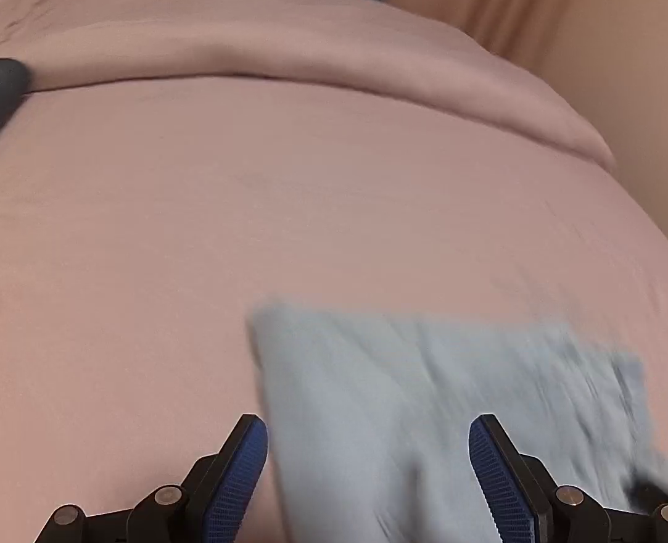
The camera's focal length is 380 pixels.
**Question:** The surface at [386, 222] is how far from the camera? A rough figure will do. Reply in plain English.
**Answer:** The surface at [386, 222] sits 33 centimetres from the camera.

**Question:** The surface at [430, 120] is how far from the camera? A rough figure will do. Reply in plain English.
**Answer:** The surface at [430, 120] sits 55 centimetres from the camera.

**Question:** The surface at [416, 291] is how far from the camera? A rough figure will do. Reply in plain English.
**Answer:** The surface at [416, 291] sits 27 centimetres from the camera.

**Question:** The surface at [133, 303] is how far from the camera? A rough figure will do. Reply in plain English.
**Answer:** The surface at [133, 303] sits 21 centimetres from the camera.

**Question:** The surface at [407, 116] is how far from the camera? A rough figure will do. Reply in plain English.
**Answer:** The surface at [407, 116] sits 54 centimetres from the camera.

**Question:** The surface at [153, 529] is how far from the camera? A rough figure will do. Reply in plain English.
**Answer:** The surface at [153, 529] sits 6 centimetres from the camera.

